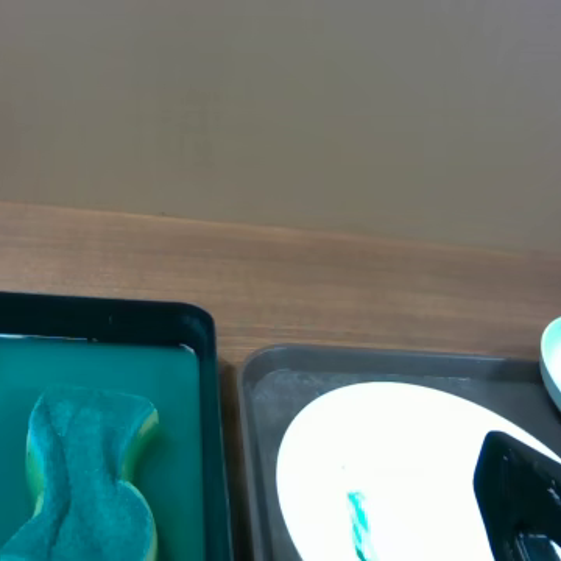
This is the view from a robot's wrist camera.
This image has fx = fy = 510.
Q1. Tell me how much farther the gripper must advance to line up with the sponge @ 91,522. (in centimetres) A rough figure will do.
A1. 8

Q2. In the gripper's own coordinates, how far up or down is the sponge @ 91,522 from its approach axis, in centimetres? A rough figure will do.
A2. 12 down

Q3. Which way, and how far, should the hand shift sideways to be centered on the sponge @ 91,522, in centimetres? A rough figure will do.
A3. 6 left

